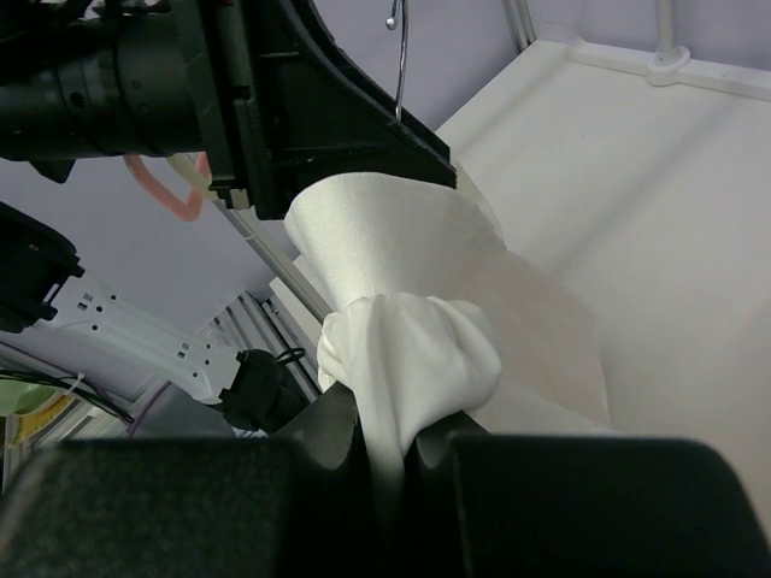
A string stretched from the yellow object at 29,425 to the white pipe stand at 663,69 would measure 131.0 cm.
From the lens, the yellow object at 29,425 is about 94.7 cm away.
